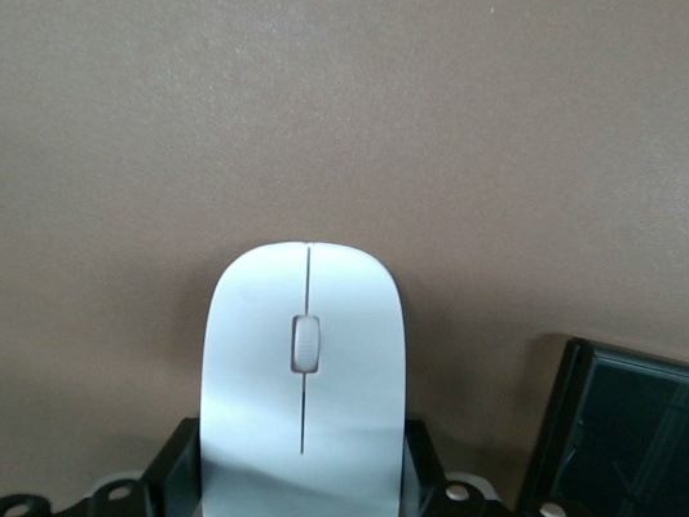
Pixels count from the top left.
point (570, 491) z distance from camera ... 0.159 metres.
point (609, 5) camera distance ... 0.152 metres.
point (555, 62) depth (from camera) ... 0.154 metres.
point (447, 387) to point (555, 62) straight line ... 0.108 metres.
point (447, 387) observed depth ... 0.166 metres.
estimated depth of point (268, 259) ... 0.146 metres.
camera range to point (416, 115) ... 0.154 metres.
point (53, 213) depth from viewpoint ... 0.152 metres.
